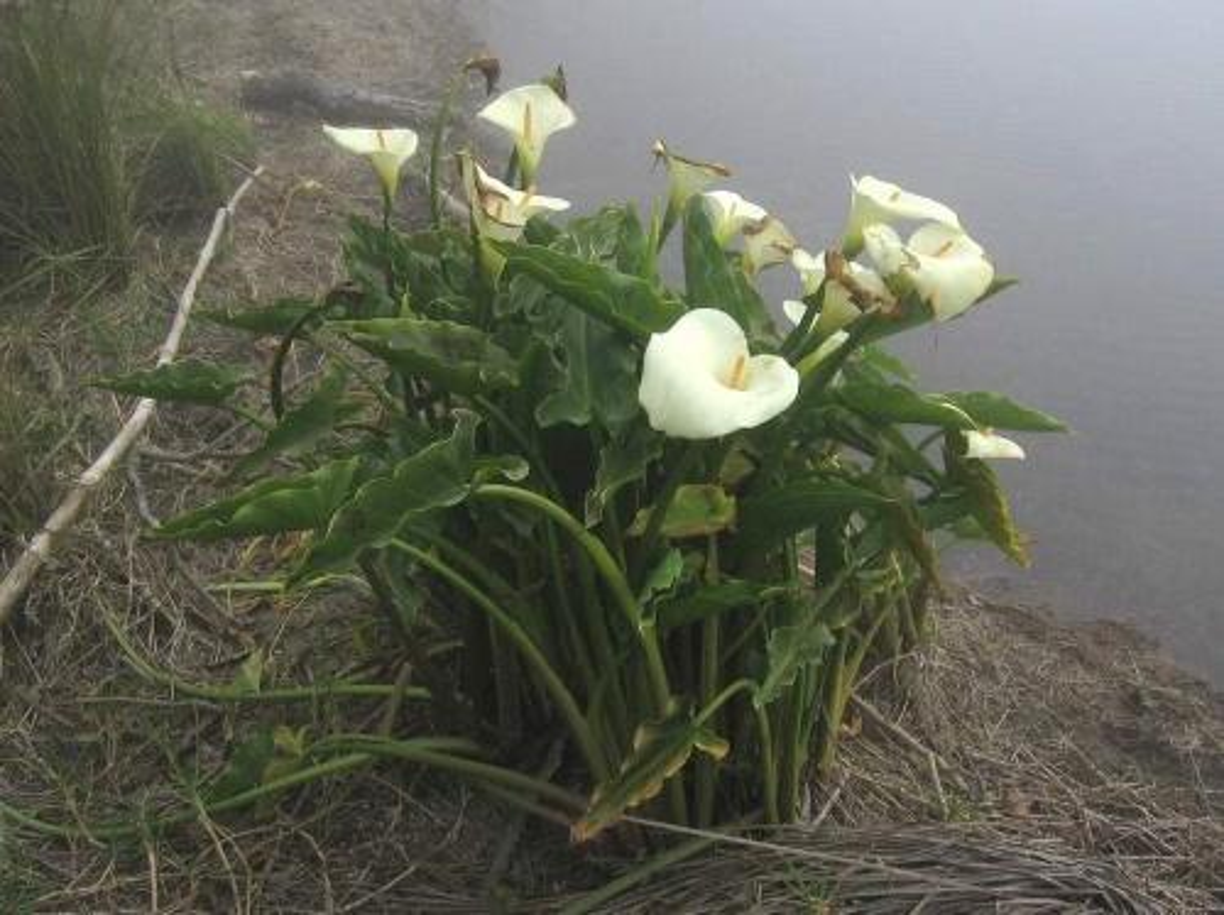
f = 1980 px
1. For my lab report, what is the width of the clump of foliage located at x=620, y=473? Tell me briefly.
Looks like 2 feet.
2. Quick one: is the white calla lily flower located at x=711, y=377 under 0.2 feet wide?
No.
